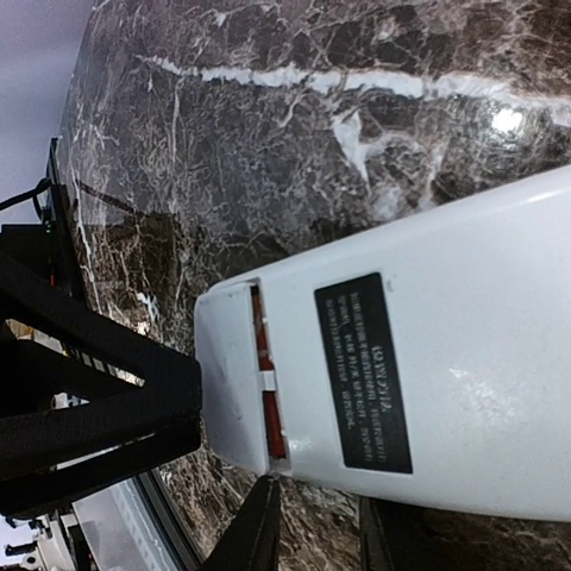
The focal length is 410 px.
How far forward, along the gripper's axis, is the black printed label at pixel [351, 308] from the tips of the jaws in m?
0.005 m
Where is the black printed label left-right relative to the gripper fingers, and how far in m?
0.005 m to the right
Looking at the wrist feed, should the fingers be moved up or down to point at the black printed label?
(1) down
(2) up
(2)
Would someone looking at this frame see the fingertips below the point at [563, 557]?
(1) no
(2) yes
(1)
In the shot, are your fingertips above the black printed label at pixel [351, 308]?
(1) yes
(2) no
(2)
